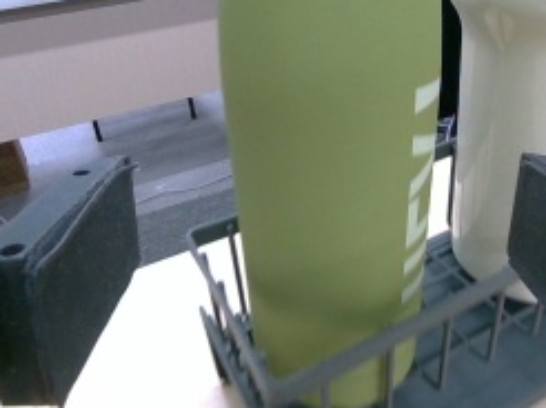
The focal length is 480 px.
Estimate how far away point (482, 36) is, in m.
0.190
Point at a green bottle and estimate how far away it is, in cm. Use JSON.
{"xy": [327, 100], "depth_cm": 12.8}
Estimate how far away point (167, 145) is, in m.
1.995
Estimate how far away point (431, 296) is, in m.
0.261
